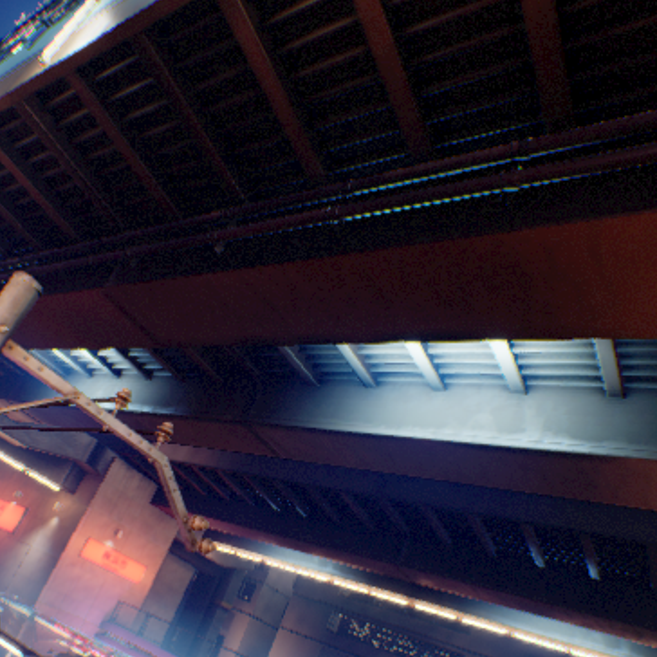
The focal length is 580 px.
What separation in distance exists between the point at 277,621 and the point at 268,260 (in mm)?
49869

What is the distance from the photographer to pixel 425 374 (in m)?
12.9

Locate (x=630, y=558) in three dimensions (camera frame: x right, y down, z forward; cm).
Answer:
(937, 725, 1793)

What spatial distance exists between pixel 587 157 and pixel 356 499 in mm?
18313

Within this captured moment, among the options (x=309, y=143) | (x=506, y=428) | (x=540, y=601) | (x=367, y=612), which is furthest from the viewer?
(x=367, y=612)

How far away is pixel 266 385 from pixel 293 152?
25.5ft

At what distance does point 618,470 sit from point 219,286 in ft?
26.4

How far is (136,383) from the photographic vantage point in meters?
19.5

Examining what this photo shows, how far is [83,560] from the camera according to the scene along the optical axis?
1103 inches

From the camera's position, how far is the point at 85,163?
11.9 metres

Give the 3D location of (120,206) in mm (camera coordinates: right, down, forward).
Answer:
(-4459, -2497, 12485)

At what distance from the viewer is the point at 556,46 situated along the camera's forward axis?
23.2ft

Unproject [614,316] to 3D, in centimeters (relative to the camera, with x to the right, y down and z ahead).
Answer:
(364, -7, 793)

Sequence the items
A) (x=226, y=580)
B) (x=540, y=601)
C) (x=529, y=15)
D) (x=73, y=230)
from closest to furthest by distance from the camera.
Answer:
(x=529, y=15), (x=73, y=230), (x=540, y=601), (x=226, y=580)

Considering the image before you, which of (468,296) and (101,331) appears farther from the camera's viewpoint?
(101,331)

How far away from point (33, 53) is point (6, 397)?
54.2 feet

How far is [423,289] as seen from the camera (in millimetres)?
8785

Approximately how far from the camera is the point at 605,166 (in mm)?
6952

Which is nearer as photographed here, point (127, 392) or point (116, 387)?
point (127, 392)

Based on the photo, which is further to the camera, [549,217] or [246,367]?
[246,367]

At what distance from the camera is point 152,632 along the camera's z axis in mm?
34654

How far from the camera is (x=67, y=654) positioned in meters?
12.1

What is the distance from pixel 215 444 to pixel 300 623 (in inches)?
1347
